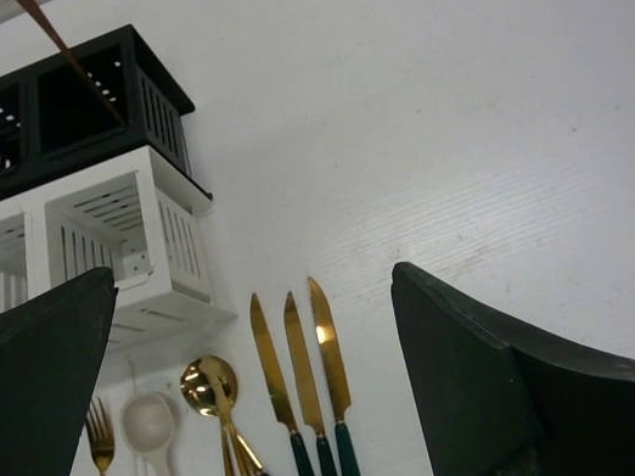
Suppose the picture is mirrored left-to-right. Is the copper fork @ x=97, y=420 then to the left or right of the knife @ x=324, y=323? Right
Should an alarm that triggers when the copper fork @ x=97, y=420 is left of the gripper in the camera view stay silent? No
